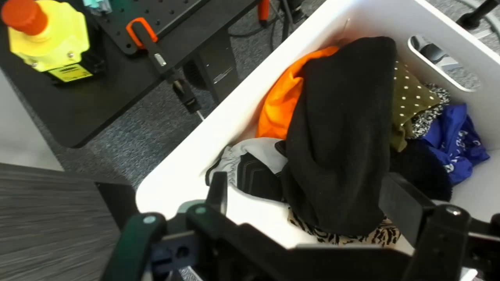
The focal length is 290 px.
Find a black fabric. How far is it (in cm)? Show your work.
Location: (336, 169)
Edge pixels: (328, 231), (348, 44)
Span in pixels = sqrt((348 - 328)**2 + (231 - 44)**2) = 188 px
Physical span ~ 24.7 cm
Depth = focal length * physical span / span in pixels = 290 * 24.7 / 188 = 38.1 cm
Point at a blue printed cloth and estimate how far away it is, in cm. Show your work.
Location: (452, 137)
Edge pixels: (440, 115), (473, 166)
Span in pixels = sqrt((473 - 440)**2 + (166 - 115)**2) = 61 px
Physical span ~ 8.0 cm
Depth = focal length * physical span / span in pixels = 290 * 8.0 / 61 = 38.0 cm
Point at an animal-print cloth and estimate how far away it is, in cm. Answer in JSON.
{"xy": [384, 236], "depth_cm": 39.6}
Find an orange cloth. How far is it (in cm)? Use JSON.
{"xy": [283, 94], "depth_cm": 39.2}
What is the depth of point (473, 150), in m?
0.388
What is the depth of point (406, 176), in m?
0.371
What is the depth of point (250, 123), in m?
0.437
